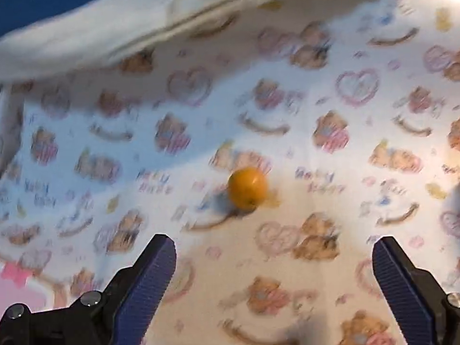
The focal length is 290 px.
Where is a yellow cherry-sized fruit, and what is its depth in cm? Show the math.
Location: (247, 183)
Opposite edges: (247, 167), (247, 211)
Size in pixels = 211 - 167 = 44 px
Physical size ≈ 2.9 cm
Distance = focal length * physical size / size in pixels = 290 * 2.9 / 44 = 19.1 cm
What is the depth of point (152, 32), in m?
0.138
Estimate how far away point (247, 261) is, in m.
0.171
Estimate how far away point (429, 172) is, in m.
0.227
